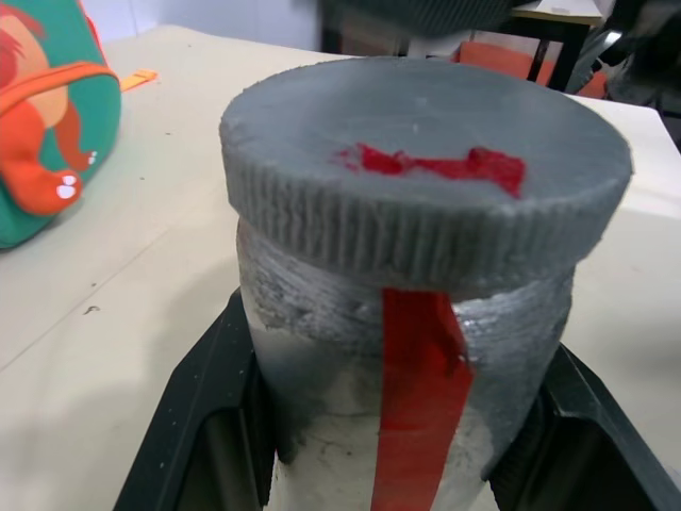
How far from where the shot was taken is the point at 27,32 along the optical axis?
0.793 ft

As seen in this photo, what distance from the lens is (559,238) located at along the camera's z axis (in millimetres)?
50

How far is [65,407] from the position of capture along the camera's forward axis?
185 mm

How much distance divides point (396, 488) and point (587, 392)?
0.105 feet

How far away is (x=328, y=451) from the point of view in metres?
0.061

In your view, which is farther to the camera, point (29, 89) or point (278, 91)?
point (29, 89)

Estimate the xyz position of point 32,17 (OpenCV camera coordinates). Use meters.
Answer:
(-0.182, -0.142, 0.246)

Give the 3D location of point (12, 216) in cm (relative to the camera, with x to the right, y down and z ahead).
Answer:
(-19.0, -2.3, 23.9)

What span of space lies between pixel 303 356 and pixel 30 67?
284 mm

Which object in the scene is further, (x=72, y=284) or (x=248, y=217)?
(x=72, y=284)

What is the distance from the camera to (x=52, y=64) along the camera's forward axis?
0.255 m

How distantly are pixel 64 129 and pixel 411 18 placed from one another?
0.274m

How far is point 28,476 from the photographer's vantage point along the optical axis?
161 mm

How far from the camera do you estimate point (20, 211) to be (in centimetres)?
24.2

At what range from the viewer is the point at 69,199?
0.254m

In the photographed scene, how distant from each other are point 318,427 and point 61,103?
284 millimetres

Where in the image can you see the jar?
(394, 425)

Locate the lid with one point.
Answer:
[426,180]
